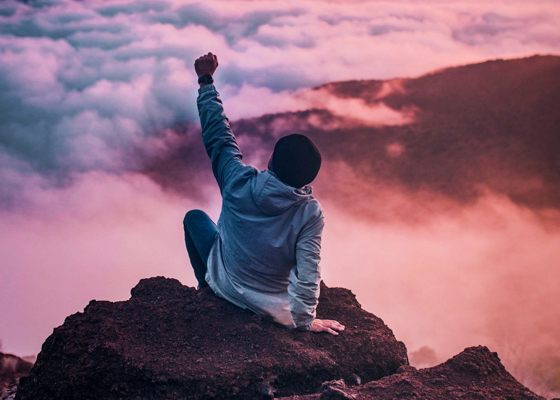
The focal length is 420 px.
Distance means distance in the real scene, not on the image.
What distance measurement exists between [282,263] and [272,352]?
619mm

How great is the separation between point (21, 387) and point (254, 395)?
1.65m

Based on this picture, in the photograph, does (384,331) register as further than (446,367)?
Yes

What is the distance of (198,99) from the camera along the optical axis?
3.37 meters

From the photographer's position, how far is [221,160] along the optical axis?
325 centimetres

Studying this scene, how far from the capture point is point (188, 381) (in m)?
2.65

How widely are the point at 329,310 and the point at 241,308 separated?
86 cm

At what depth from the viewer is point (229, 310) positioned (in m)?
3.36

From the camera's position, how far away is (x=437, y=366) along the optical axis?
2932 mm

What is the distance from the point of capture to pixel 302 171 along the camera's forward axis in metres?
2.86

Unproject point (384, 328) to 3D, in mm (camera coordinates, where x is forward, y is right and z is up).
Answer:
(3576, 877, -1088)

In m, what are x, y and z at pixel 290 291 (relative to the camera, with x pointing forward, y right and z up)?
(2.92, 0.07, -0.63)

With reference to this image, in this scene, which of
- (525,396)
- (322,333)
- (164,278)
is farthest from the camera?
(164,278)

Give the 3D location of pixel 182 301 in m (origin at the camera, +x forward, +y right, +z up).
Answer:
(3.50, -0.81, -0.84)

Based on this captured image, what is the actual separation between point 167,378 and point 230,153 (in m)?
1.62

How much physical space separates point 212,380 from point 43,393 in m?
1.11

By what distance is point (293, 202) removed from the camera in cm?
290

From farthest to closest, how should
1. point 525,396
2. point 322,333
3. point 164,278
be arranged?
point 164,278
point 322,333
point 525,396

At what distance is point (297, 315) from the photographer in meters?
3.01

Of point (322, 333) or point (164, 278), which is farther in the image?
point (164, 278)

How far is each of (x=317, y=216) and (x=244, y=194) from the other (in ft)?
1.77

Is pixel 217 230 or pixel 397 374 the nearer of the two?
pixel 397 374

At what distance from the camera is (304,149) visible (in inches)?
111
